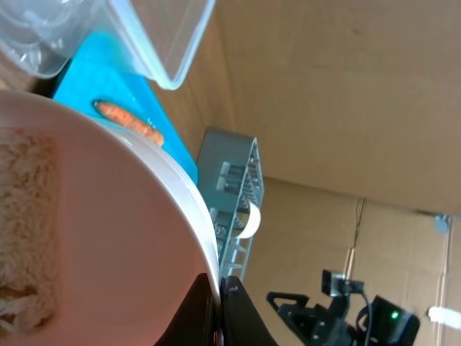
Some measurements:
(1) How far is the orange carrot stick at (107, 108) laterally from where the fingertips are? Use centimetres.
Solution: Left 10.4 centimetres
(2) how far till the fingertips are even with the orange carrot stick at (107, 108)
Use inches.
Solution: 8.8 inches
